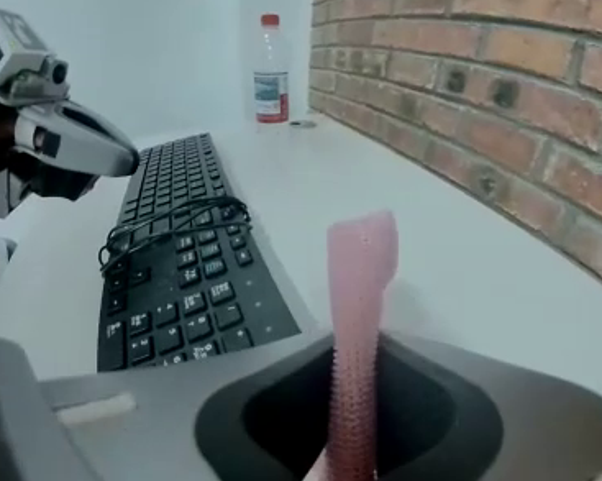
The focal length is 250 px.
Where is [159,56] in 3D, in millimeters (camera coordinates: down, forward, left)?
(-459, 534, 399)

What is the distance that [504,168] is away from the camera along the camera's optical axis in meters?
0.236

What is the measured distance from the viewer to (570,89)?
0.423 ft

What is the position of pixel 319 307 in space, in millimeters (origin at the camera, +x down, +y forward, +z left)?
(50, 185, -12)

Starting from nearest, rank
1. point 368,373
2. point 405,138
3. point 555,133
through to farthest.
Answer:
point 368,373, point 555,133, point 405,138

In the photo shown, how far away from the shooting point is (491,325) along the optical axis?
15.4 cm

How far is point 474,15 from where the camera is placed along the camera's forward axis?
187mm

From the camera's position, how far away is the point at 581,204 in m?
0.158

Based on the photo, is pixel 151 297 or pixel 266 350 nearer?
pixel 266 350

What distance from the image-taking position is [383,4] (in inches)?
12.31

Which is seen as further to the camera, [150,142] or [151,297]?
[150,142]

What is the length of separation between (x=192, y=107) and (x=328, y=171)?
524 millimetres

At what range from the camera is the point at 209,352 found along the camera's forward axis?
5.38 inches

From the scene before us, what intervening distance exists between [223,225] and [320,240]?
0.090 meters

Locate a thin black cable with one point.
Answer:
(171, 229)

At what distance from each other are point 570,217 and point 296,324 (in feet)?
1.005

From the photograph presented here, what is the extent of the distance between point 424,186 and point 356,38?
14.24 inches

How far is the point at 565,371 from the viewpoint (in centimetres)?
11.0
